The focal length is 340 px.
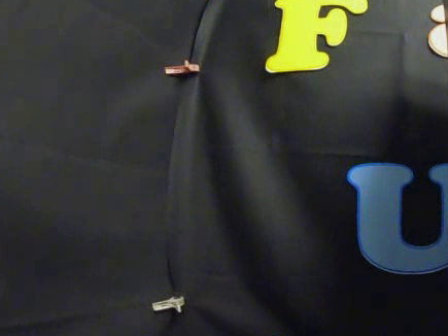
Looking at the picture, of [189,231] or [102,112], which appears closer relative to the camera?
[102,112]

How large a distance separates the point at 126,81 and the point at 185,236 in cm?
47.1

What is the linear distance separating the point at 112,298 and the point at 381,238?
683mm

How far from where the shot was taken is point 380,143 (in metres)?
0.740

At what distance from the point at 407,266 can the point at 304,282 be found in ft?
0.894

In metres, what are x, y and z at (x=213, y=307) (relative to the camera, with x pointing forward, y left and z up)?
(0.871, 0.060, -0.436)

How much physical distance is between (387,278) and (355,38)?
739mm

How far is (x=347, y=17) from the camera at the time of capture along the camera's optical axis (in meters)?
0.822

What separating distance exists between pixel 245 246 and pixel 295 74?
1.762ft

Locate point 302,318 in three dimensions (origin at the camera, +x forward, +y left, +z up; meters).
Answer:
(0.785, -0.178, -0.455)

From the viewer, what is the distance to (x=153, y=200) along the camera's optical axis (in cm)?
84.7

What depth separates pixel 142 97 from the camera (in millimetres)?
819

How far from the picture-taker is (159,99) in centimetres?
86.3

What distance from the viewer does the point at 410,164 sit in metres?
0.700

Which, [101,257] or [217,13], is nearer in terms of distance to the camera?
[101,257]

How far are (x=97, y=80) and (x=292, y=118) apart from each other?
510mm

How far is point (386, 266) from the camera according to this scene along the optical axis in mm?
701

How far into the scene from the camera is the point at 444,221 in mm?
642

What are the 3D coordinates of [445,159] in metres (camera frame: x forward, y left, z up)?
(0.657, -0.522, 0.031)

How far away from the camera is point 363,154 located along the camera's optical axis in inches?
29.75

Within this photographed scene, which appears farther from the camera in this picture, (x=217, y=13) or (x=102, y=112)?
(x=217, y=13)
